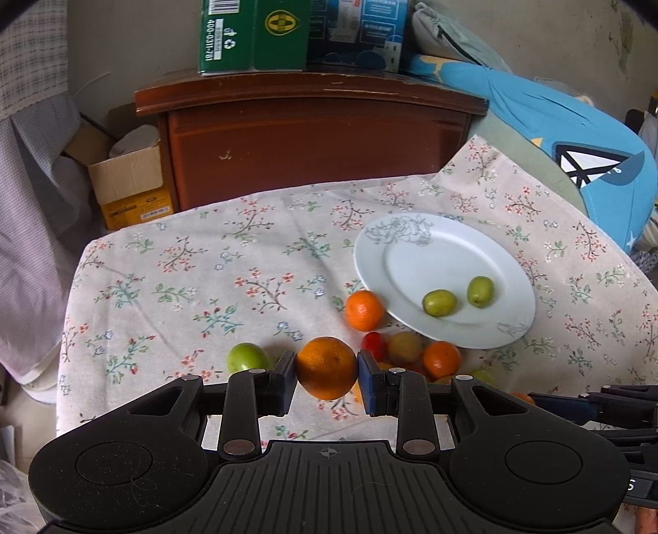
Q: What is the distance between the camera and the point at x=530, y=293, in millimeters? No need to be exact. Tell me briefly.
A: 289 mm from the camera.
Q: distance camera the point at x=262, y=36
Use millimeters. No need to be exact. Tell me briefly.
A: 236 mm or so.
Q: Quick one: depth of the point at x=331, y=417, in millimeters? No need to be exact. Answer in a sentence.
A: That's 197 mm.
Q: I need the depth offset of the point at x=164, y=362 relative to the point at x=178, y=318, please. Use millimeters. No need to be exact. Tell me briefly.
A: Looks like -32 mm.
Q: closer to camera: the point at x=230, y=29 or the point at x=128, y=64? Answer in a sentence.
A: Pretty sure it's the point at x=230, y=29.
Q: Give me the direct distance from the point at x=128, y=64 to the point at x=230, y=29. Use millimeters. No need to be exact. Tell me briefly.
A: About 484 mm, straight-line.
